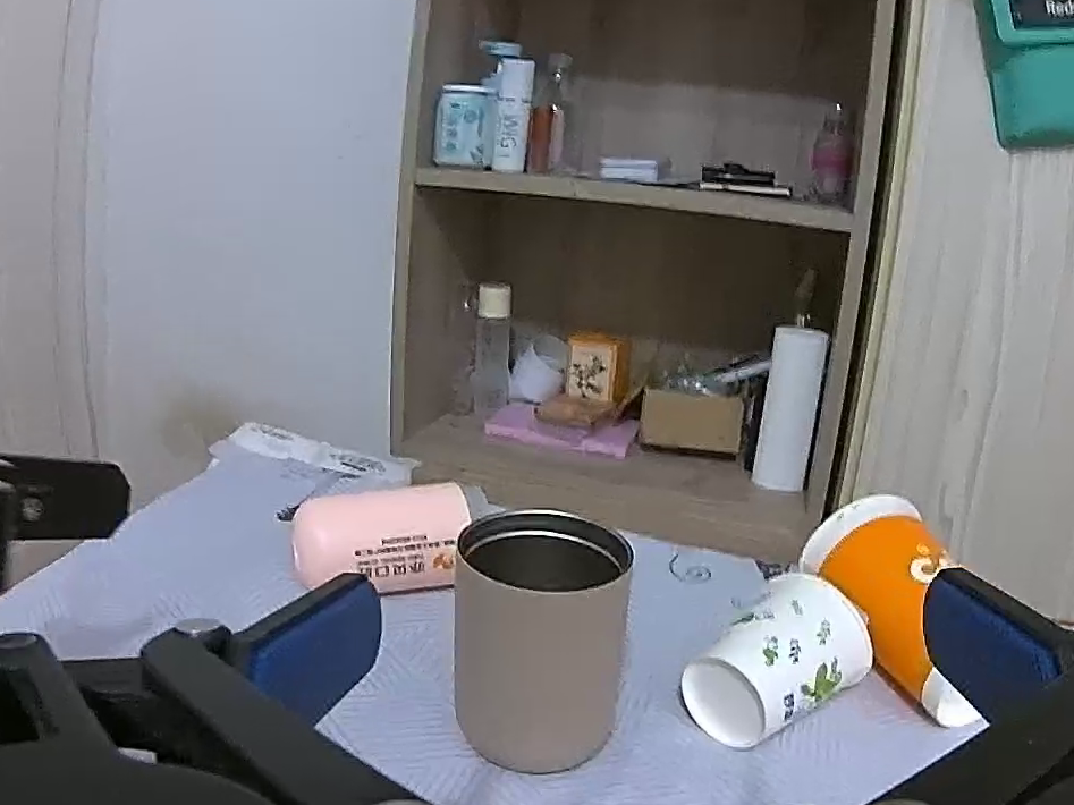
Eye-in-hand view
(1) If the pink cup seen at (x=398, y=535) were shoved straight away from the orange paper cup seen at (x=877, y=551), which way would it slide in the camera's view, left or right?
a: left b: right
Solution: a
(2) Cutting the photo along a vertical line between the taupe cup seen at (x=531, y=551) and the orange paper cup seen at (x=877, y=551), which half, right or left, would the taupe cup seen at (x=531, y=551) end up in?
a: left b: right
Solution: a
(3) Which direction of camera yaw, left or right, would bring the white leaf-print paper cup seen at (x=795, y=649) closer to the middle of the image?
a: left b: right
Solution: b
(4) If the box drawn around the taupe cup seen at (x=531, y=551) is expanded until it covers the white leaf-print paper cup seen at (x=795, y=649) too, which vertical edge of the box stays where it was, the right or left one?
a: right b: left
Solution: b
